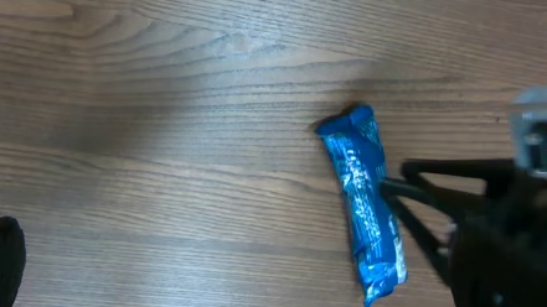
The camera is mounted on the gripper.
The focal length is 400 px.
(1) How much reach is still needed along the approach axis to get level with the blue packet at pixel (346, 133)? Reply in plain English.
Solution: Roughly 246mm ahead of the tips.
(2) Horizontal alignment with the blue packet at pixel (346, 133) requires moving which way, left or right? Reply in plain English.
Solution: Right, that's it.
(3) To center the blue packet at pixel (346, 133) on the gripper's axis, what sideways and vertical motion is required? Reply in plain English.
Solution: You'd move 105mm to the right and 118mm down.
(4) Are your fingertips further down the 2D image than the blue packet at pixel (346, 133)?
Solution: Yes.
